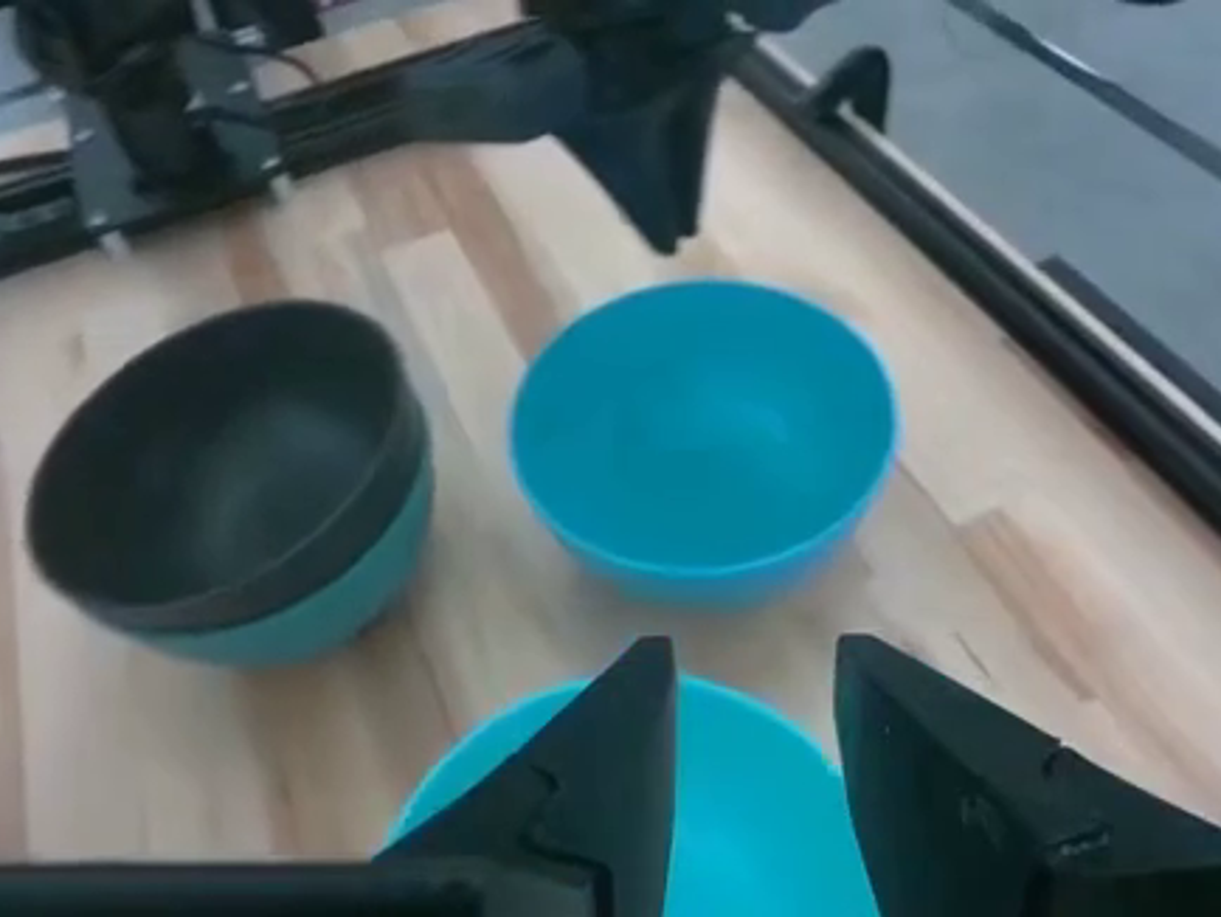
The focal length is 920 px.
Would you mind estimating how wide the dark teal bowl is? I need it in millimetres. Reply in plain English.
About 148 mm across.

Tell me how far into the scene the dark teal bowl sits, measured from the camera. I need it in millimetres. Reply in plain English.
Depth: 318 mm.

